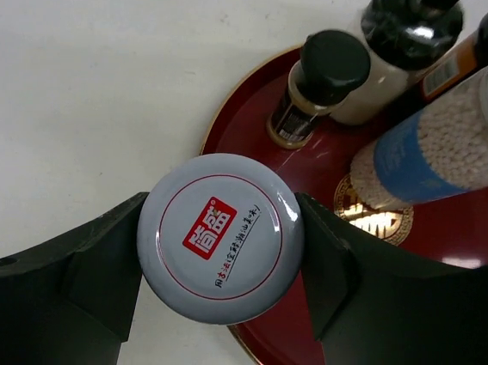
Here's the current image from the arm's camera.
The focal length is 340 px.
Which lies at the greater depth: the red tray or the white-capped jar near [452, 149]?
the red tray
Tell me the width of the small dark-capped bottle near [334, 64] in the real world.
3.8 centimetres
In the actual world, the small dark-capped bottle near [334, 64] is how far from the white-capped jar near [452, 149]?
7.7 centimetres
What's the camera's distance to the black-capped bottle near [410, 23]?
19.6 centimetres
